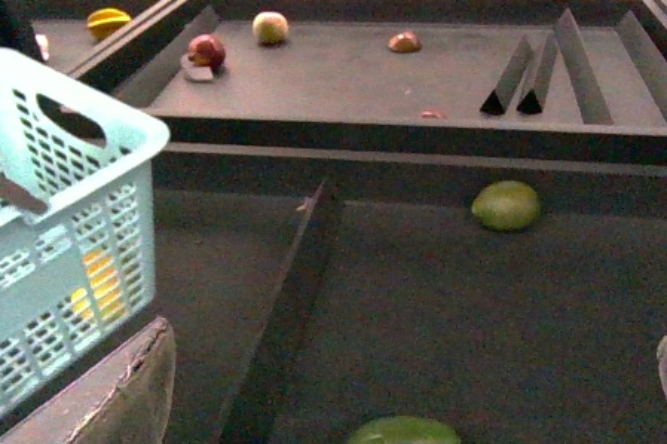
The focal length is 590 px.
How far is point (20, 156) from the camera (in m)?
0.633
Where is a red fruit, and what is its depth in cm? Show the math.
Location: (205, 49)
Edge pixels: (194, 38), (220, 65)
Size in the image = sqrt((220 - 194)^2 + (65 - 38)^2) = 37 px
True size: about 7.6 cm
Distance = focal length * true size / size in the image = 590 * 7.6 / 37 = 121.2 cm
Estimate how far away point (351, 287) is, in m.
0.738
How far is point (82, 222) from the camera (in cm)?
44.0
